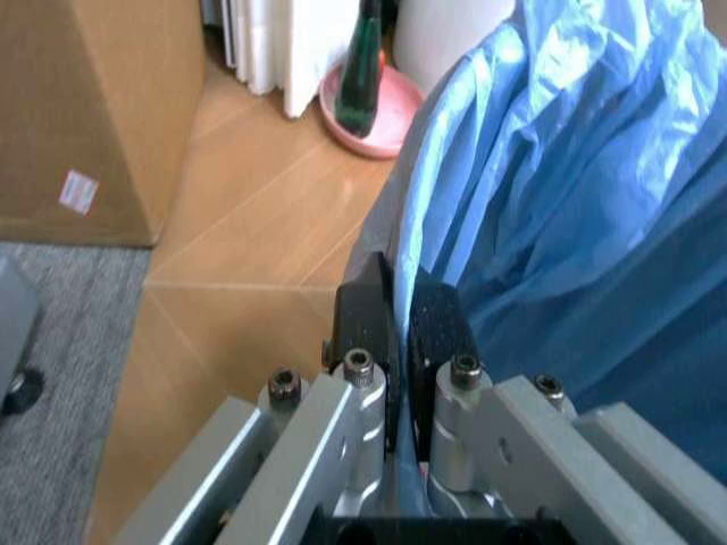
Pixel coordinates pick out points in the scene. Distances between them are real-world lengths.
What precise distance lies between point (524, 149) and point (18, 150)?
0.49 metres

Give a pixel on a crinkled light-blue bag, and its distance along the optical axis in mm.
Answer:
(567,193), 185 mm

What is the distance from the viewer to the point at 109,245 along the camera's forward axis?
0.49 m

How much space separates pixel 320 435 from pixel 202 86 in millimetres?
703

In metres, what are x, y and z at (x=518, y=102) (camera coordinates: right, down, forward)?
(0.064, -0.052, 0.147)

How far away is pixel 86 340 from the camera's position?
43.3 centimetres

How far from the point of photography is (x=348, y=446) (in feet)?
0.27

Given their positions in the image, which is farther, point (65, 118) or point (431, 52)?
point (431, 52)

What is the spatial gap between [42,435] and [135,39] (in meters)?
0.34

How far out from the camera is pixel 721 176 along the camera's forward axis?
16.3cm

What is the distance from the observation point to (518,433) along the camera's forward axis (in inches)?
2.76

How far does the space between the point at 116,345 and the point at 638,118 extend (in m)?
0.51

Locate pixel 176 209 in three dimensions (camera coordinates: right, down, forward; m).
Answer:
(-0.269, -0.071, 0.539)

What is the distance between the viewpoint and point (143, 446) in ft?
1.29

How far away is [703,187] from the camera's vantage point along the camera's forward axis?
0.17 metres

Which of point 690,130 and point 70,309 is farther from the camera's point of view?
point 70,309

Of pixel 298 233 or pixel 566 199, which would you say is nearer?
pixel 566 199

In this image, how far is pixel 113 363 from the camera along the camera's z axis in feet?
1.40
